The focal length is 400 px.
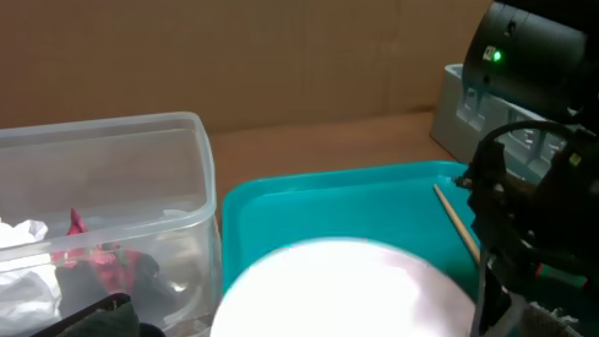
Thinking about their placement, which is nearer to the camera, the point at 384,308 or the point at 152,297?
the point at 152,297

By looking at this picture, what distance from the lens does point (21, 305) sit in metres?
0.237

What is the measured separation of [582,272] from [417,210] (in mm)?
230

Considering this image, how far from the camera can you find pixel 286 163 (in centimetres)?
52.2

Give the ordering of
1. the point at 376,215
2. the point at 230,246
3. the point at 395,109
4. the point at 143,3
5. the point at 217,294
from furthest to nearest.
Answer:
the point at 395,109, the point at 143,3, the point at 376,215, the point at 230,246, the point at 217,294

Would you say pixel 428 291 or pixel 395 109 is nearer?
pixel 428 291

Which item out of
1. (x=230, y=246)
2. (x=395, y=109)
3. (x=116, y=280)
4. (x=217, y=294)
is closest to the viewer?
(x=116, y=280)

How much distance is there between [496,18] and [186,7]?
42.7 centimetres

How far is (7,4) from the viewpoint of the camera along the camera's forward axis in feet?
1.596

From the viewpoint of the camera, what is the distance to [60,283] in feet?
0.768

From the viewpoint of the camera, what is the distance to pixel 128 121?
379mm

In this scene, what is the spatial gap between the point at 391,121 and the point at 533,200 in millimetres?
431

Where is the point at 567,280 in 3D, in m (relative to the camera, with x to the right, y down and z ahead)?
(0.139, 0.058, 0.194)

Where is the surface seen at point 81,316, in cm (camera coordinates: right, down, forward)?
(-4.3, 2.9, 8.0)

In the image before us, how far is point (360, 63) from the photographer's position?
1.998ft

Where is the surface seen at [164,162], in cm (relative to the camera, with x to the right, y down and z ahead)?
(-13.2, -0.6, 40.2)

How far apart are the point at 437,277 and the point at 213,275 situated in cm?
17.3

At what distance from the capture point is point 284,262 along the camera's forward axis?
0.318 meters

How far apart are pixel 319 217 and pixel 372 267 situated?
103 mm

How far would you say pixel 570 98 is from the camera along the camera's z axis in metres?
0.181

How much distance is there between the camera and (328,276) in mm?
315

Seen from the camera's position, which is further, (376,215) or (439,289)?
(376,215)

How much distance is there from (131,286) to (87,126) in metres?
0.189
